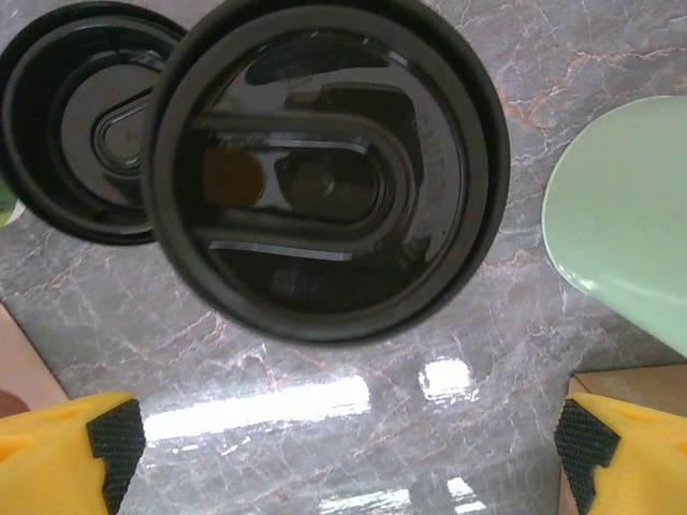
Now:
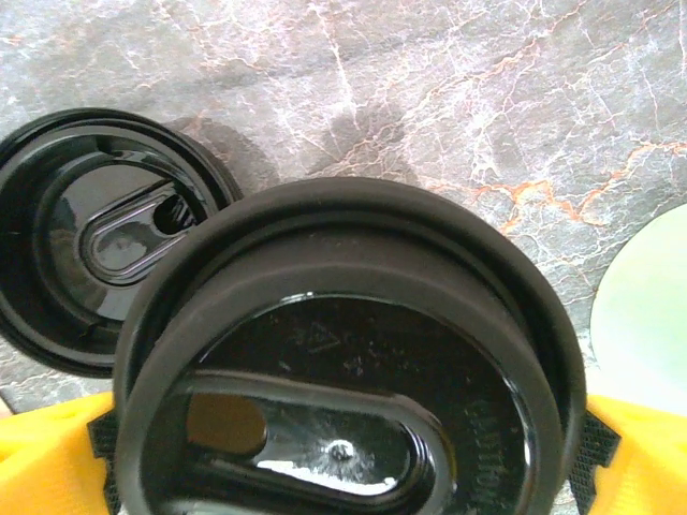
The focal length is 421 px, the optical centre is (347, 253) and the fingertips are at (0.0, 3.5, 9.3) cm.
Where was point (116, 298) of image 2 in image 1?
[125, 186]
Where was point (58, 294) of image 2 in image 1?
[72, 182]
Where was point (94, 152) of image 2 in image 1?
[106, 52]
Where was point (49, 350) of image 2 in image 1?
[71, 220]
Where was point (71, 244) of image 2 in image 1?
[84, 136]
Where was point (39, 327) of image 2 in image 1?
[61, 203]
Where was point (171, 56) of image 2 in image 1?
out of view
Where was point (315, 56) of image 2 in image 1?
out of view
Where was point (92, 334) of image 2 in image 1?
[105, 216]
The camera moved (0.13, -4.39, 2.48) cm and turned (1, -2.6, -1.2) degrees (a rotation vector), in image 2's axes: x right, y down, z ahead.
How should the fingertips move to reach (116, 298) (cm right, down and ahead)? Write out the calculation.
Match in image 1: (125, 186)
Lens distortion: small
Without the rotation = (125, 186) rotated by (-1, 2.6, 1.2) degrees = (151, 191)
Disparity in y = 191 - 298 = -107 px
Pixels from centre = 191 - 253 = -62 px
Depth = (focal length × move down - pixels from centre × move ahead) / disparity = (421 × (-4.39) - (-62) × 2.48) / (-107) = (-1848.19 - (-153.76)) / (-107) = -1694.43 / (-107) = 15.8 cm
Right of the camera = (x - centre x) × depth / focal length = (116 - 347) × 15.8 / 421 = -8.7 cm
Down from the camera = (y - centre y) × depth / focal length = (298 - 253) × 15.8 / 421 = 1.7 cm
From the fingertips = (right, down, depth) - fingertips = (-8.7, 1.7, 15.8) - (0.0, 3.5, 9.3) = (-8.7, -1.8, 6.5) cm
Would the fingertips close on that exact spot? no
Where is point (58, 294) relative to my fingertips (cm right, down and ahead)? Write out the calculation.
Match in image 1: (72, 182)
Lens distortion: small
Without the rotation = (72, 182) rotated by (-1, 2.6, 1.2) degrees = (101, 186)
Disparity in y = 186 - 294 = -108 px
Pixels from centre = 186 - 253 = -67 px
Depth = (focal length × move down - pixels from centre × move ahead) / disparity = (421 × (-4.39) - (-67) × 2.48) / (-108) = (-1848.19 - (-166.16)) / (-108) = -1682.03 / (-108) = 15.6 cm
Right of the camera ≈ -10.9 cm
Down from the camera ≈ 1.5 cm
From the fingertips = (right, down, depth) - fingertips = (-10.9, 1.5, 15.6) - (0.0, 3.5, 9.3) = (-10.9, -2.0, 6.3) cm
Would the fingertips close on that exact spot? no
